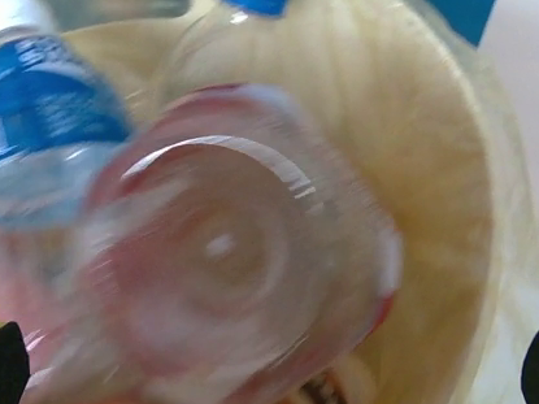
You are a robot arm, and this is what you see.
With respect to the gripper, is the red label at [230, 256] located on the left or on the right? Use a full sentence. The lateral correction needed for the red label at [230, 256] is to the left.
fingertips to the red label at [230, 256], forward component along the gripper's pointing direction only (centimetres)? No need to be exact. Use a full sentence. The approach-axis offset between the TCP and the red label at [230, 256] is 5 centimetres.
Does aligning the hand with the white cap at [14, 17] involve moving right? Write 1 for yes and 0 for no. 0
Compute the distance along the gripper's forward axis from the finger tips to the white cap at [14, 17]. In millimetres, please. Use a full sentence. Along where the gripper points, the separation between its tips and the white cap at [14, 17] is 140 millimetres.
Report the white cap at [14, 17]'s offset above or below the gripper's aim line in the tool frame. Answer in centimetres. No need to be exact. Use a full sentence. The up/down offset of the white cap at [14, 17] from the tool axis, in the end effector's frame, is 3 centimetres up.
